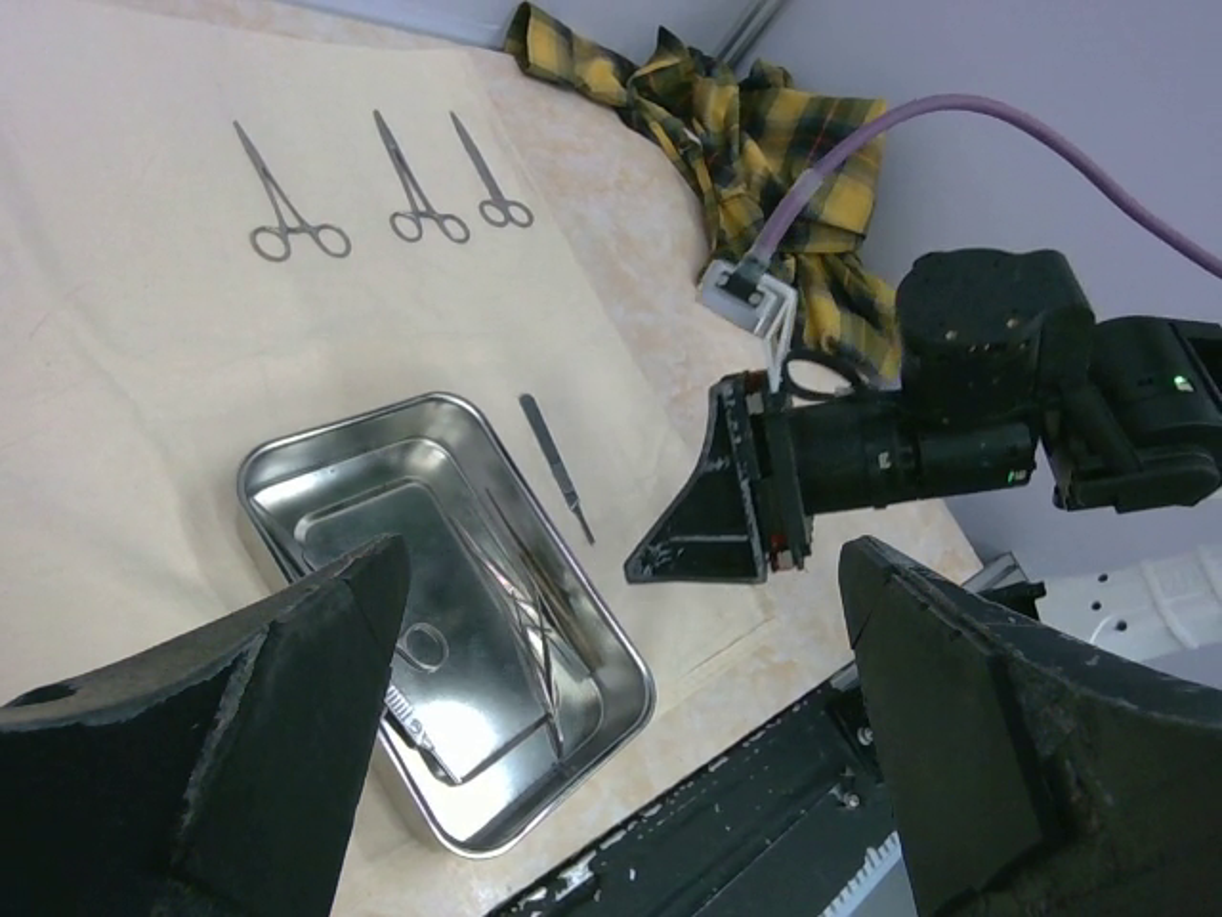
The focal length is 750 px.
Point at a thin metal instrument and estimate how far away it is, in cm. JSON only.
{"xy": [527, 402], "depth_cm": 56.1}
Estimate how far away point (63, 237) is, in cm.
42.6
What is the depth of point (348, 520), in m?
0.439
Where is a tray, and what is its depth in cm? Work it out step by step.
Pixel: (520, 682)
Edges: (322, 429), (562, 797)
Apparent span = sqrt((562 - 322)^2 + (797 - 429)^2) = 439 px
Real span: about 24.5 cm
Distance = focal length * real span / apparent span = 750 * 24.5 / 439 = 41.9 cm
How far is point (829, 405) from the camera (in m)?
0.369
